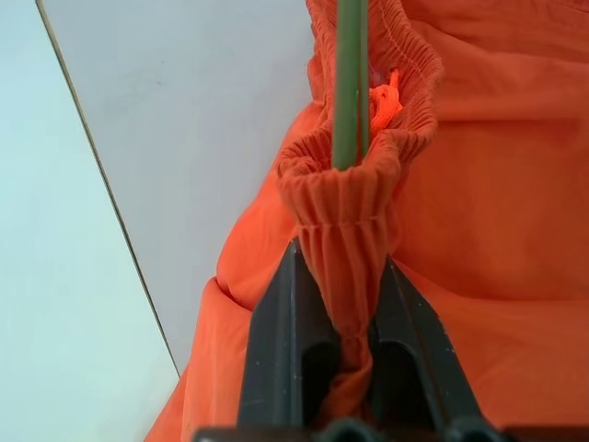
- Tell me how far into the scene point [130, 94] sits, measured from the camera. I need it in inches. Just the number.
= 11.1
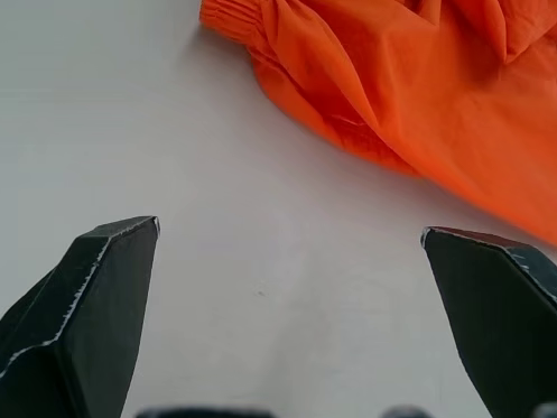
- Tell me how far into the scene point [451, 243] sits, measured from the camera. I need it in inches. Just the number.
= 3.6
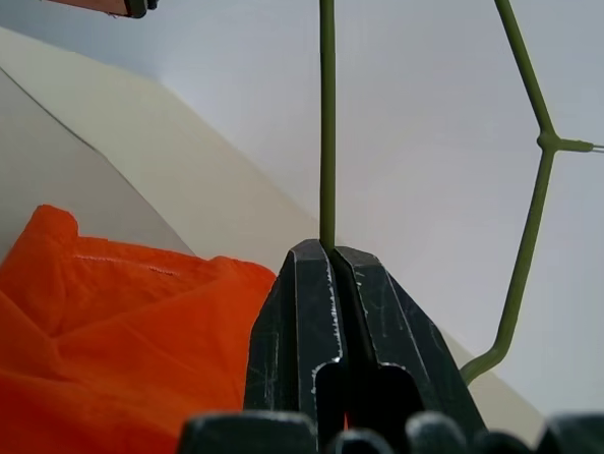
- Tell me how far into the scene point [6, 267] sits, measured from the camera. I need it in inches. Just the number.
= 8.7
